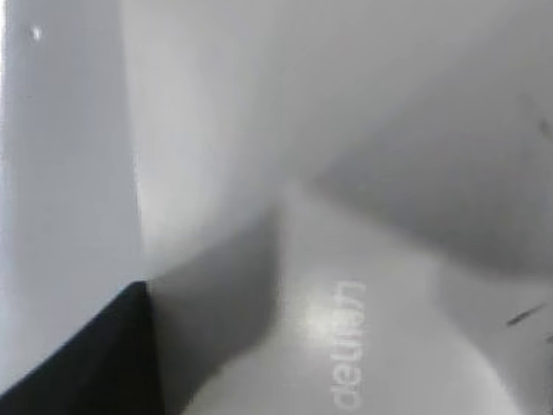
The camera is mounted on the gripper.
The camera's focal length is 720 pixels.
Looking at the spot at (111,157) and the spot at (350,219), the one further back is the spot at (111,157).
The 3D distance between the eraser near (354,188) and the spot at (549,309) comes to 1.4 in.
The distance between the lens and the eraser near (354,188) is 3.6 in.
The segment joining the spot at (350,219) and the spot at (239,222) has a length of 0.6 in.
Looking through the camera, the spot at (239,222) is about 3.9 in away.
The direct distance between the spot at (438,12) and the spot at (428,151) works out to 0.7 in.
